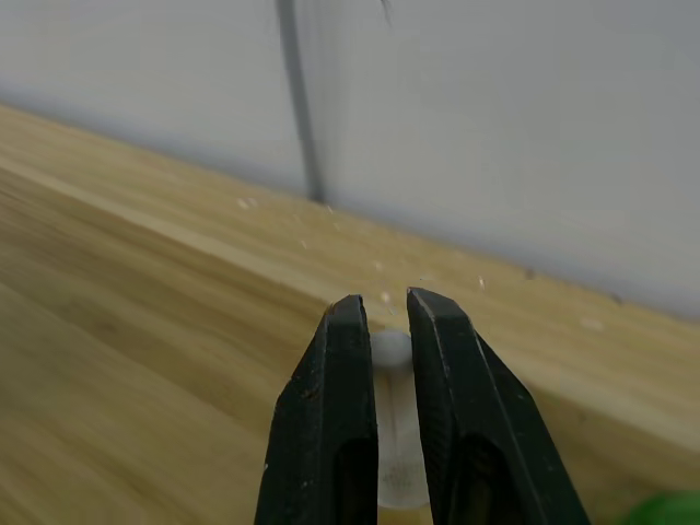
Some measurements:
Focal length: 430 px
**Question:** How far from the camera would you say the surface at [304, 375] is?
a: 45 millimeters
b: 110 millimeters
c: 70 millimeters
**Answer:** c

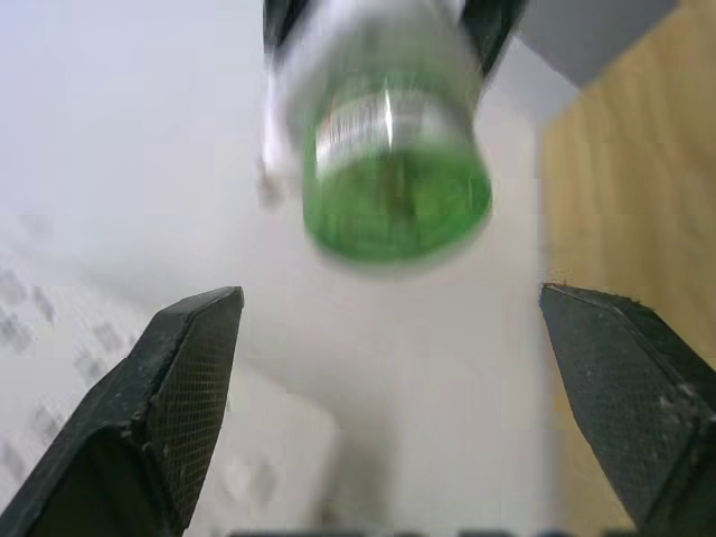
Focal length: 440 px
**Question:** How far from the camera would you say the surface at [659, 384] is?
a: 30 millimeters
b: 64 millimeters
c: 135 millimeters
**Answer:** b

